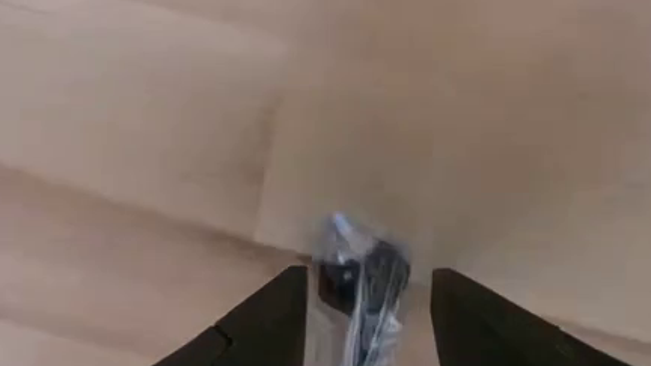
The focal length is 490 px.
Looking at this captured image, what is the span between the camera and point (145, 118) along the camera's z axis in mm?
107

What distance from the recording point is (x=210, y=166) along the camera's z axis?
0.110 metres

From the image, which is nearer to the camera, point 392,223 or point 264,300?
point 264,300

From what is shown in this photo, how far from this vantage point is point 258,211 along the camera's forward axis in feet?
0.374

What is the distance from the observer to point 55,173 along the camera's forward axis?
0.380 feet

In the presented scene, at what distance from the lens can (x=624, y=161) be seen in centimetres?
9.9

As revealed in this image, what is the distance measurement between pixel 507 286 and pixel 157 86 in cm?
9.1

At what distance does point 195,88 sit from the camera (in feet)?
0.337

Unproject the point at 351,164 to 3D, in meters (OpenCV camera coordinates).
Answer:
(0.006, -0.004, 0.106)

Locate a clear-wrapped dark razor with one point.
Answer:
(360,323)

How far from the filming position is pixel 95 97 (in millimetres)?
106

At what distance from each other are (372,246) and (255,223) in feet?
0.092

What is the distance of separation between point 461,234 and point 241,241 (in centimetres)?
5.2

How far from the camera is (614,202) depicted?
103 millimetres

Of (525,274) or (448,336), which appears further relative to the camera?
(525,274)

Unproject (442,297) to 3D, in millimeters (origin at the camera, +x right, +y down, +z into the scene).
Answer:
(23, 22, 94)

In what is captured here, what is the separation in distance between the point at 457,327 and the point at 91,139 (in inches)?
3.45
